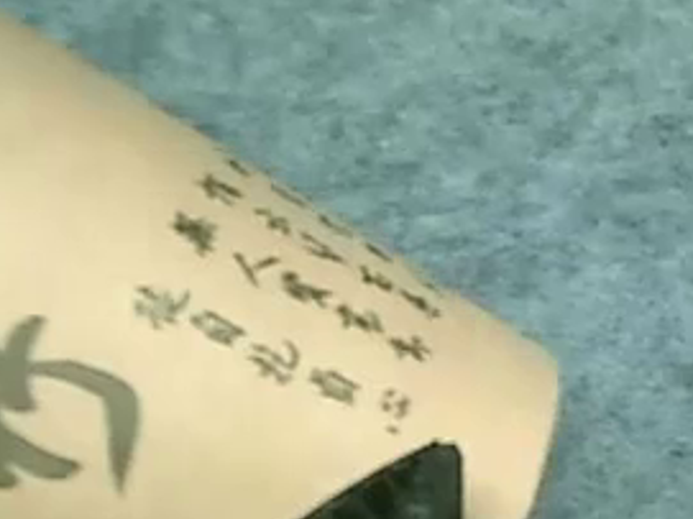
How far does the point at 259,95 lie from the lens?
0.186 metres

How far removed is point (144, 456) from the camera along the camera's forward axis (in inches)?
4.88

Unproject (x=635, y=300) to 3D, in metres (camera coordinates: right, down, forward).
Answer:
(0.045, 0.006, 0.178)

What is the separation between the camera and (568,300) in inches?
7.07

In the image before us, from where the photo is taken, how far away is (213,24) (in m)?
0.186

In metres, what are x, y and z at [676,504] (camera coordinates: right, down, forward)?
(0.052, 0.039, 0.179)

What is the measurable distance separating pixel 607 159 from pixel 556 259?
18 mm

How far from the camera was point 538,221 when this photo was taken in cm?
18.0

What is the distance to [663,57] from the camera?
176 millimetres

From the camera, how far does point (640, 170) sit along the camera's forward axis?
17.7 centimetres

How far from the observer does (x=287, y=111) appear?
0.185 metres

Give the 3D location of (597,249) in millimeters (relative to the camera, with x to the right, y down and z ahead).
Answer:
(39, -2, 178)

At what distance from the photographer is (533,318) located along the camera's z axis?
181 mm
